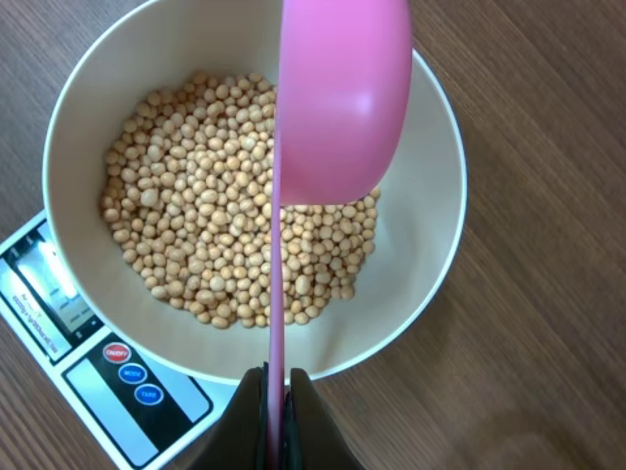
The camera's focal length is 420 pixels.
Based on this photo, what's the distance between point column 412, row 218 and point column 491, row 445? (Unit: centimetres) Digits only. 16.3
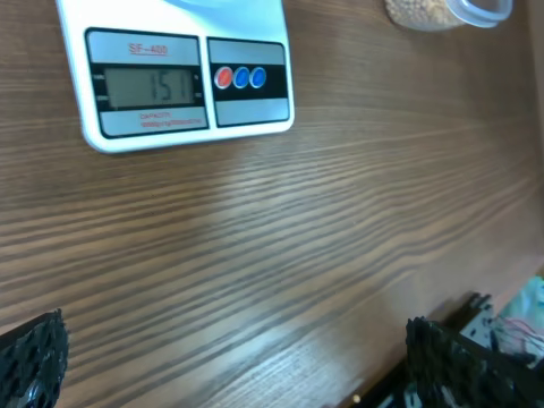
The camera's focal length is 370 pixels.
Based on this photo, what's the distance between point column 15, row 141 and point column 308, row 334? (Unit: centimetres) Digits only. 24.6
